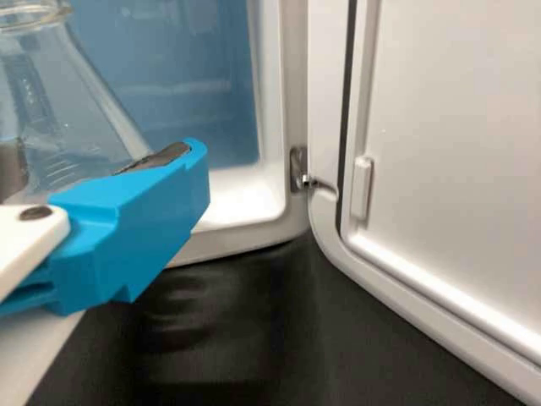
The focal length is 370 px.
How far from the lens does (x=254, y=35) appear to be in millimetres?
266

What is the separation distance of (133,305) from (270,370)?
0.322ft

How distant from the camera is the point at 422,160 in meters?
0.17

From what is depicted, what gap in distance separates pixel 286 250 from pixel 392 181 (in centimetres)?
10.4

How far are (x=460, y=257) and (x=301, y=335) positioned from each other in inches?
3.56

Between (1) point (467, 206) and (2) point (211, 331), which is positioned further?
(2) point (211, 331)

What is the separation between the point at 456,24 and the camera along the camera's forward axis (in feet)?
0.45

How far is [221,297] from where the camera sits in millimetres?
231

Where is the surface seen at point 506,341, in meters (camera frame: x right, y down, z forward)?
(0.102, 0.059, 0.159)

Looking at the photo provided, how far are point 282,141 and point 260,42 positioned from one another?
7.3 centimetres

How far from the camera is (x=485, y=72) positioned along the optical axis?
0.442 feet

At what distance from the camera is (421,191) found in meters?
0.17

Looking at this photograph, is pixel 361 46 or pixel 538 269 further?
pixel 361 46

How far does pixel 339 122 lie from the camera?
19.1 cm

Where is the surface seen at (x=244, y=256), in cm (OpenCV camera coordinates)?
(-1.6, 3.8, 26.2)

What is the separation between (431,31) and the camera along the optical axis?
0.475 ft

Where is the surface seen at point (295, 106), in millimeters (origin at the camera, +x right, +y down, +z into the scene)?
(17, -57, 218)

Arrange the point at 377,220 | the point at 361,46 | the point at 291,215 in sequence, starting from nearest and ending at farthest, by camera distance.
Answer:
the point at 361,46, the point at 377,220, the point at 291,215

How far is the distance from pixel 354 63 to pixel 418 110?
0.04 m

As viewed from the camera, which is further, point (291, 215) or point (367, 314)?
point (291, 215)

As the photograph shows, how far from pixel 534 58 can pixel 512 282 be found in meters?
0.09

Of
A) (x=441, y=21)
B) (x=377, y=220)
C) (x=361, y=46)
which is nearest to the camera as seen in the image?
(x=441, y=21)

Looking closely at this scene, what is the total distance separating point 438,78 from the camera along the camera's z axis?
0.15 meters
